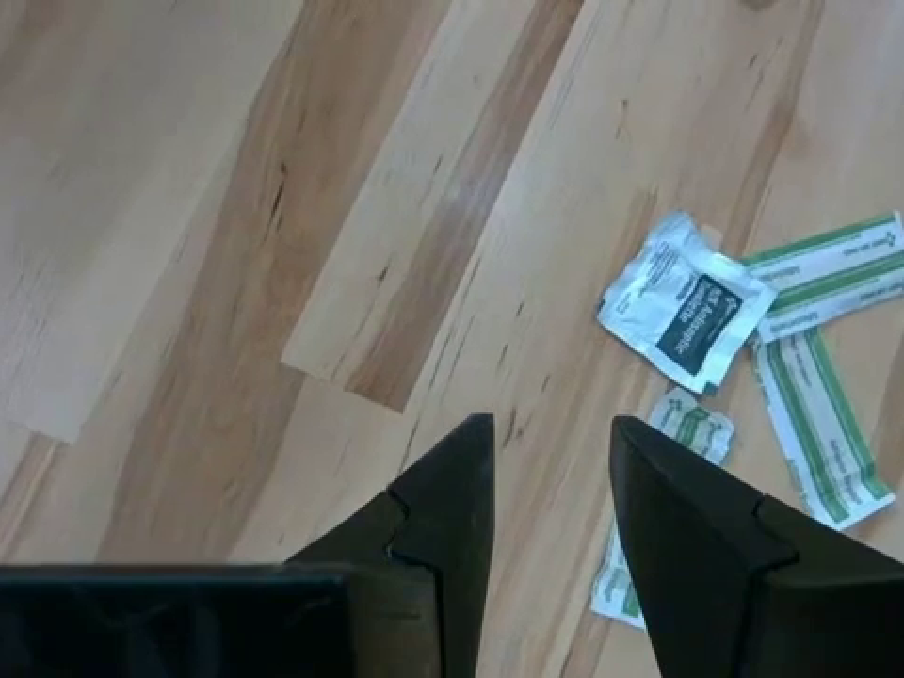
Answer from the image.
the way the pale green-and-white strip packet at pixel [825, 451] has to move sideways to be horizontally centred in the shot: left.
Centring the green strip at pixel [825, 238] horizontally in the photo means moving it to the left.
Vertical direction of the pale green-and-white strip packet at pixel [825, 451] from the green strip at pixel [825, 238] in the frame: down
